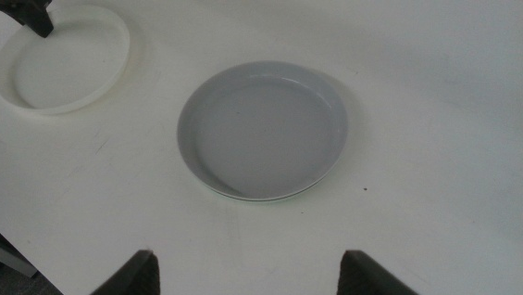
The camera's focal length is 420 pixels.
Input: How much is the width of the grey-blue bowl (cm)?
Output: Roughly 18.4 centimeters
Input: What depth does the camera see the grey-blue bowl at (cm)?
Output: Roughly 47.0 centimeters
